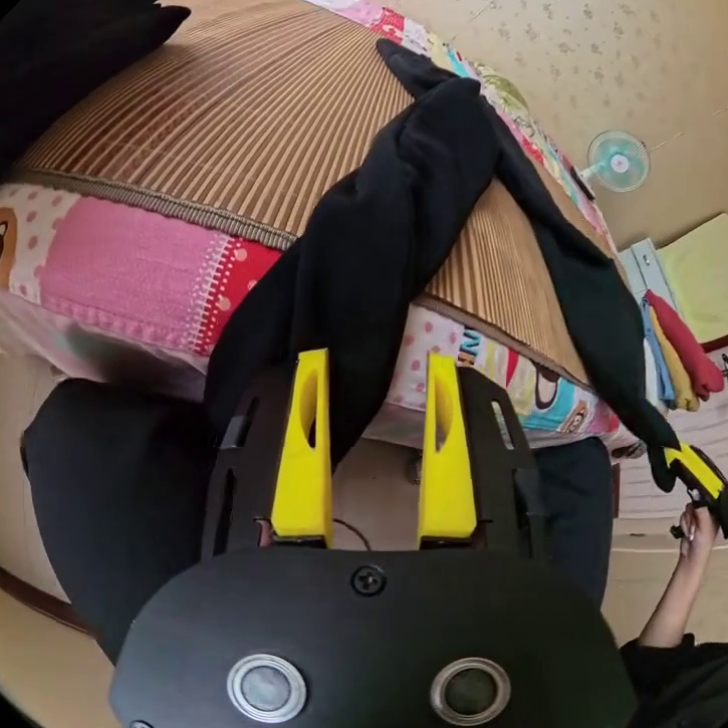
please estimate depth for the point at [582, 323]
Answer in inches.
15 inches
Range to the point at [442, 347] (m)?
0.24 metres
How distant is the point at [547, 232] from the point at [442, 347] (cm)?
37 centimetres
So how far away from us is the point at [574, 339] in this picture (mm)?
365 millimetres
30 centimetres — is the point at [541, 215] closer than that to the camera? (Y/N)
N
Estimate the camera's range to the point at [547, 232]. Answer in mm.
402 millimetres
